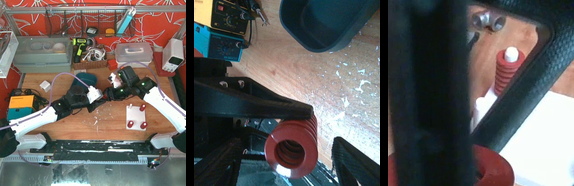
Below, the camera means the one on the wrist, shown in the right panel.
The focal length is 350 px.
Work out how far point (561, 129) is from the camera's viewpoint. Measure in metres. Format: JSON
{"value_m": 0.373}
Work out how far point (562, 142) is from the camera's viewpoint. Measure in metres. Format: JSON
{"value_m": 0.361}
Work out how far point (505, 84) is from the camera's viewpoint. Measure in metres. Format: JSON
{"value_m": 0.383}
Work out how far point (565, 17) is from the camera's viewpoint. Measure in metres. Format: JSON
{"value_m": 0.108}
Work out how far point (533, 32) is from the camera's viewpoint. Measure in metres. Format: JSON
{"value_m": 0.518}
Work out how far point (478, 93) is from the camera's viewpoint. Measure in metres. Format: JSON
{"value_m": 0.429}
